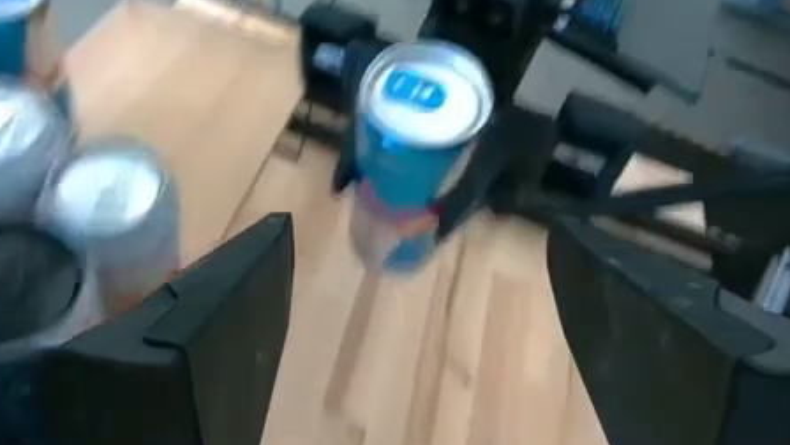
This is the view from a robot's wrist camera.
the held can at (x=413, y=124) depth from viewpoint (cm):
21.8
